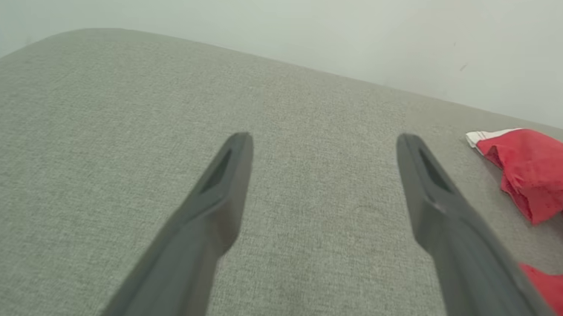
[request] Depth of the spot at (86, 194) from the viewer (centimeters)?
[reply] 23.5 centimeters
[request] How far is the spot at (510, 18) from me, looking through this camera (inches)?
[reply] 20.9 inches
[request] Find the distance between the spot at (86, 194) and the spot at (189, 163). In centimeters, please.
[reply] 6.5 centimeters
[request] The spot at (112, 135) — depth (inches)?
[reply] 11.0 inches
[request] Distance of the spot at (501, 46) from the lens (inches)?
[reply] 22.0 inches
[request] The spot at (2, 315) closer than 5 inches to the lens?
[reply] no
